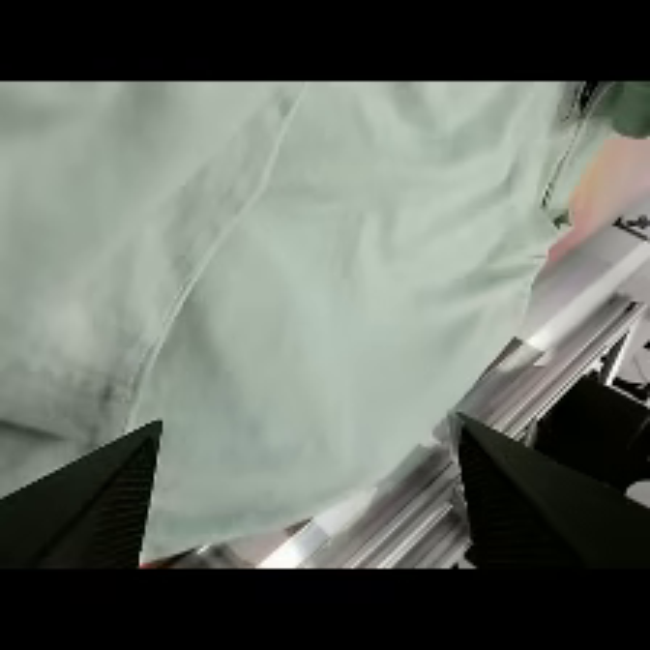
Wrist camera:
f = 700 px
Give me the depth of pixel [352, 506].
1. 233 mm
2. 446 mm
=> 2
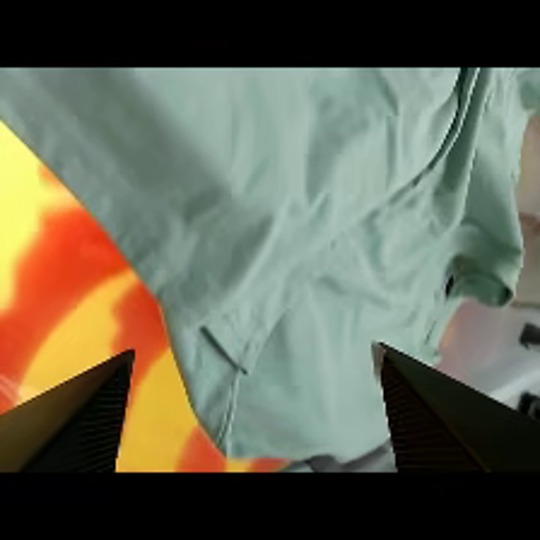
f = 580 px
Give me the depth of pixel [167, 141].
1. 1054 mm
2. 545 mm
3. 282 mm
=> 3
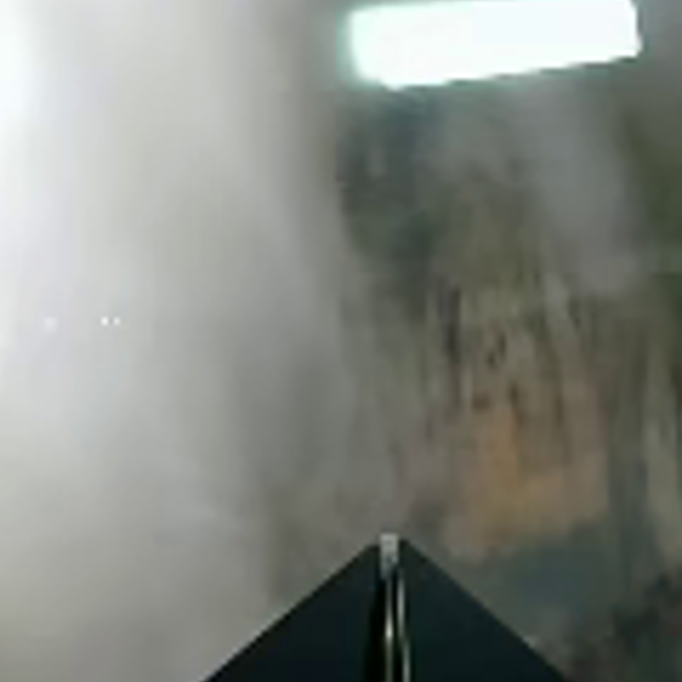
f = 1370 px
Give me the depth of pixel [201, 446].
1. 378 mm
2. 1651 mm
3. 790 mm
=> 1
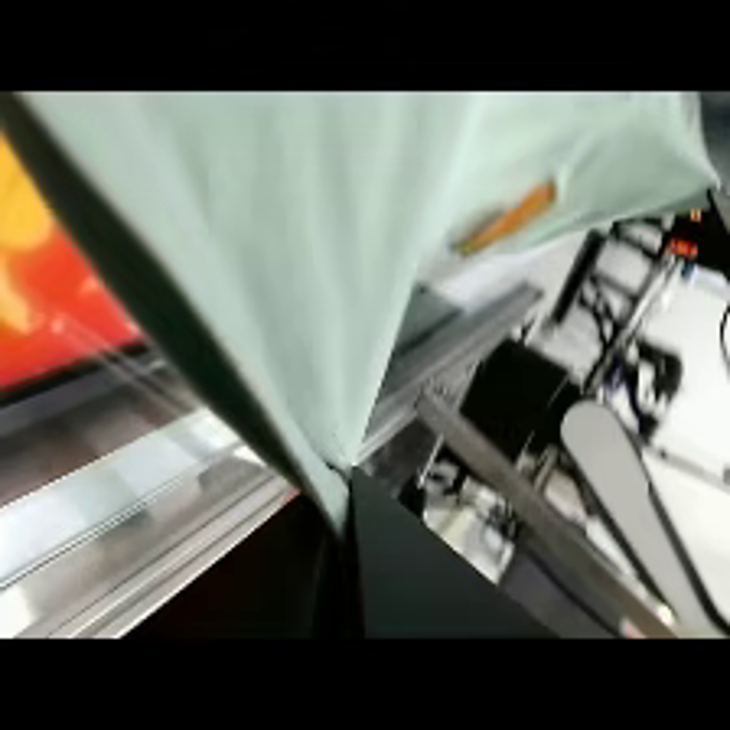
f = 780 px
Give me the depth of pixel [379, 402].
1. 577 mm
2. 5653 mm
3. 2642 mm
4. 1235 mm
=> 1
